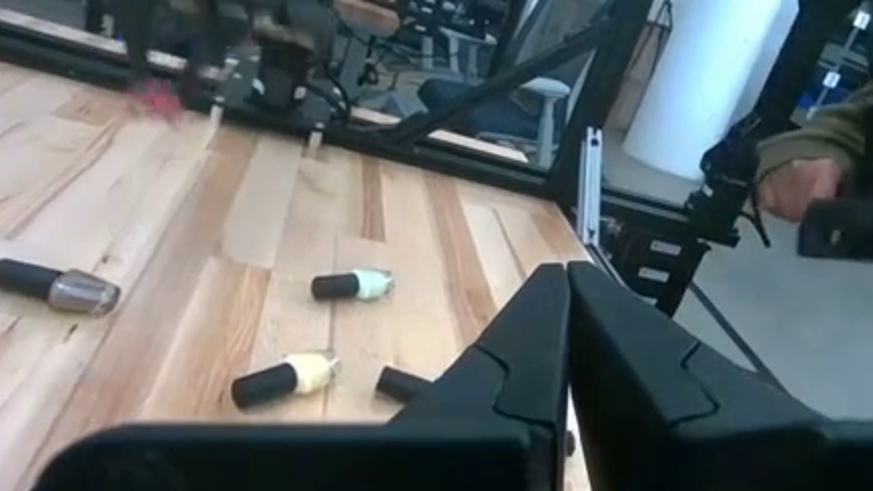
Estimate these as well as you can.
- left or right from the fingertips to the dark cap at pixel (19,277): Left
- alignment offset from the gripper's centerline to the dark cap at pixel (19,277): 0.288 m to the left / 0.123 m down
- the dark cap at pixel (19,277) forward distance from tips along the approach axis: 0.221 m
